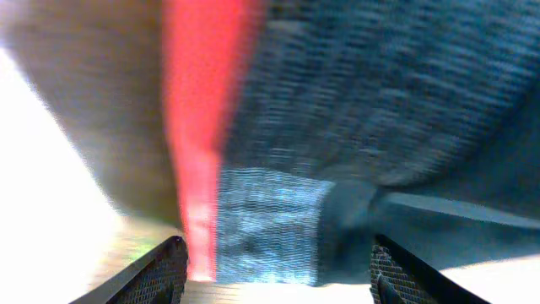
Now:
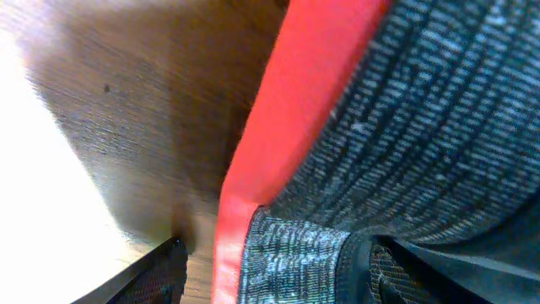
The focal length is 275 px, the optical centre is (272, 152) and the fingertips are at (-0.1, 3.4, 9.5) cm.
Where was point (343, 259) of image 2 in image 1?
[323, 217]
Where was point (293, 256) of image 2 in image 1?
[268, 215]
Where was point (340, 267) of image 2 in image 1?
[320, 225]
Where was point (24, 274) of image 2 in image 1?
out of view
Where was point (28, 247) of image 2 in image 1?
out of view
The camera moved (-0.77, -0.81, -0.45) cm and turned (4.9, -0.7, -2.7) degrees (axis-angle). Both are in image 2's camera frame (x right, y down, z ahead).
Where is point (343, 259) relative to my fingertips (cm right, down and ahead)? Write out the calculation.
In image 1: (323, 217)
Lens distortion: small
With the camera's turn undone = (323, 217) rotated by (-4.9, 0.7, 2.7) degrees = (324, 245)
Parallax in x = 324 − 343 = -19 px
Pixels from centre = 324 − 272 = 52 px
Depth = (focal length × move right − pixels from centre × move ahead) / parallax = (275 × (-0.77) − 52 × (-0.45)) / (-19) = (-211.75 − (-23.4)) / (-19) = -188.35 / (-19) = 9.9 cm
Right of the camera = (x − centre x) × depth / focal length = (343 − 272) × 9.9 / 275 = 2.6 cm
Down from the camera = (y − centre y) × depth / focal length = (259 − 152) × 9.9 / 275 = 3.9 cm
From the fingertips = (right, down, depth) − fingertips = (2.6, 3.9, 9.9) − (-0.1, 3.4, 9.5) = (2.7, 0.5, 0.4) cm
If I closed now, would that point be between the fingertips? maybe
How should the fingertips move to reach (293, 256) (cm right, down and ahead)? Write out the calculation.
In image 1: (268, 215)
Lens distortion: small
With the camera's turn undone = (268, 215) rotated by (-4.9, 0.7, 2.7) degrees = (268, 240)
Parallax in x = 268 − 293 = -25 px
Pixels from centre = 268 − 272 = -4 px
Depth = (focal length × move right − pixels from centre × move ahead) / parallax = (275 × (-0.77) − (-4) × (-0.45)) / (-25) = (-211.75 − 1.8) / (-25) = -213.55 / (-25) = 8.5 cm
Right of the camera = (x − centre x) × depth / focal length = (293 − 272) × 8.5 / 275 = 0.6 cm
Down from the camera = (y − centre y) × depth / focal length = (256 − 152) × 8.5 / 275 = 3.2 cm
From the fingertips = (right, down, depth) − fingertips = (0.6, 3.2, 8.5) − (-0.1, 3.4, 9.5) = (0.7, -0.2, -1.0) cm
If I closed now, would that point be between the fingertips? yes
